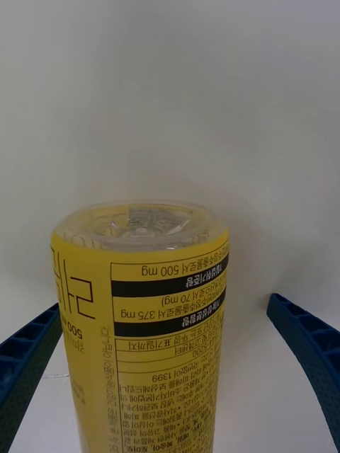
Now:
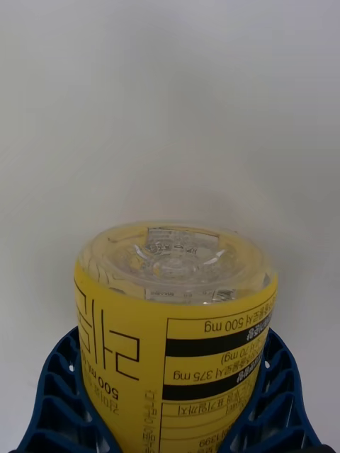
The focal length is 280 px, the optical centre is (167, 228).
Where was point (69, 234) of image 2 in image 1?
[42, 230]
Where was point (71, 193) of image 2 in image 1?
[37, 189]
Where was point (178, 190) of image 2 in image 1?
[139, 173]
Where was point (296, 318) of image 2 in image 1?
[274, 287]
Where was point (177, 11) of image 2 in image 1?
out of view
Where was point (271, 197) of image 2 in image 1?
[233, 169]
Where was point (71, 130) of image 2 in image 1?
[26, 125]
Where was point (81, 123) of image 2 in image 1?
[33, 117]
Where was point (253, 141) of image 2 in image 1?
[207, 112]
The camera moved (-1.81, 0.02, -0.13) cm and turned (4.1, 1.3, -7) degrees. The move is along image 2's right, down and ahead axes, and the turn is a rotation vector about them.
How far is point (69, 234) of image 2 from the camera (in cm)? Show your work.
Match in image 1: (42, 230)
Lens distortion: small
Without the rotation = (42, 230) rotated by (-4.1, -1.3, 7) degrees = (34, 234)
Shift in x = 34 − 69 = -35 px
Pixels from centre = 34 − 167 = -133 px
Depth = (focal length × move right − pixels from centre × move ahead) / shift = (280 × (-1.81) − (-133) × (-0.13)) / (-35) = (-506.8 − 17.29) / (-35) = -524.09 / (-35) = 15.0 cm
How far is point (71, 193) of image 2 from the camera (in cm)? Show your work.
Match in image 1: (37, 189)
Lens distortion: small
Without the rotation = (37, 189) rotated by (-4.1, -1.3, 7) degrees = (35, 193)
Shift in x = 35 − 71 = -36 px
Pixels from centre = 35 − 167 = -132 px
Depth = (focal length × move right − pixels from centre × move ahead) / shift = (280 × (-1.81) − (-132) × (-0.13)) / (-36) = (-506.8 − 17.16) / (-36) = -523.96 / (-36) = 14.6 cm
